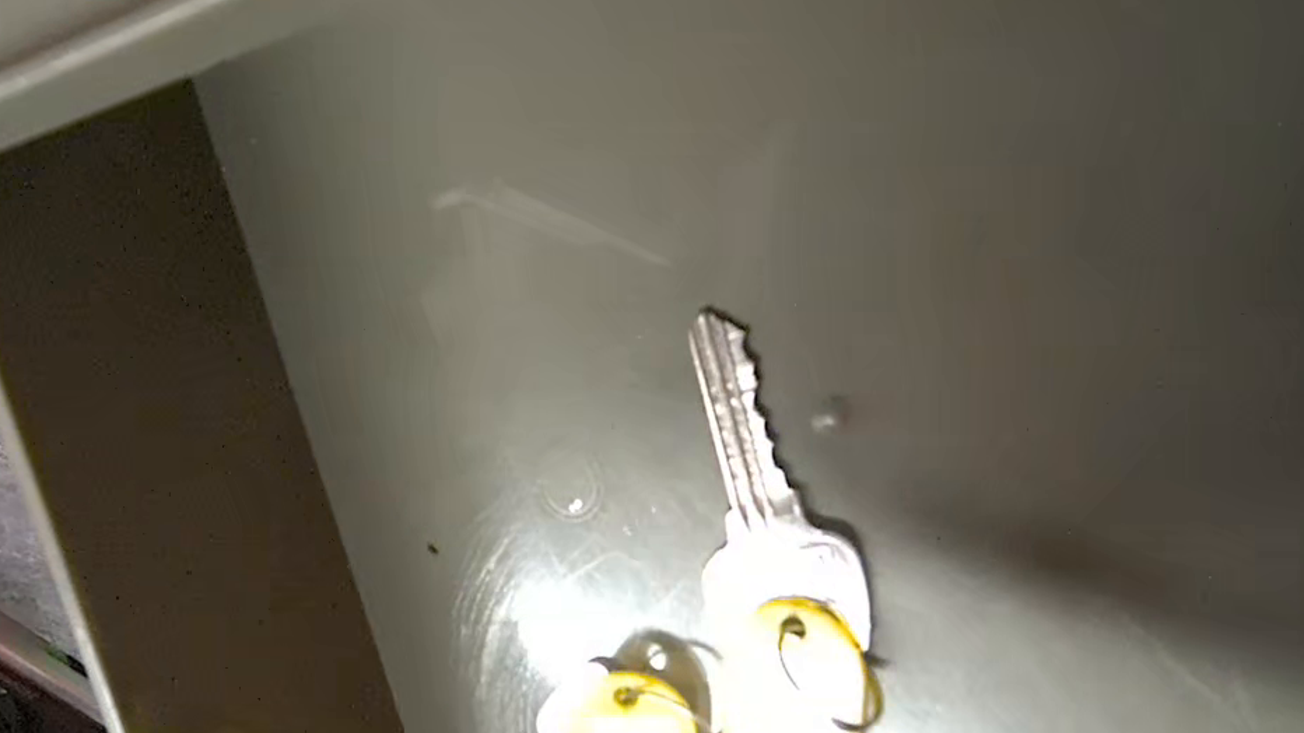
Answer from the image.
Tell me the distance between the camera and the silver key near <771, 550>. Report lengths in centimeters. 14.6 centimeters
